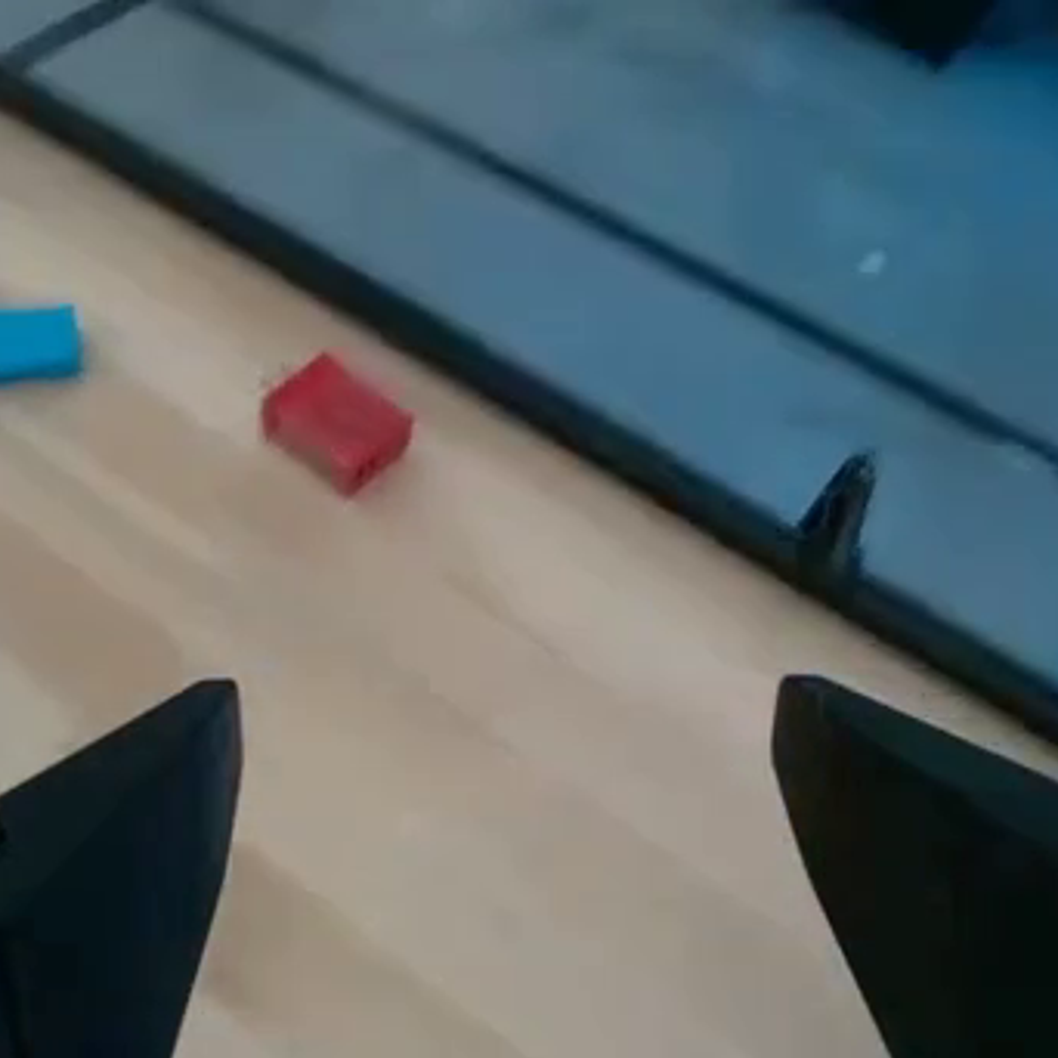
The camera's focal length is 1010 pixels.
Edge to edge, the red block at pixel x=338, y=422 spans 6.1 cm.
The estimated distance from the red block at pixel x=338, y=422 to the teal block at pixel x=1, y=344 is 16.4 cm.
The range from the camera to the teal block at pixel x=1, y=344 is 46.7 cm.
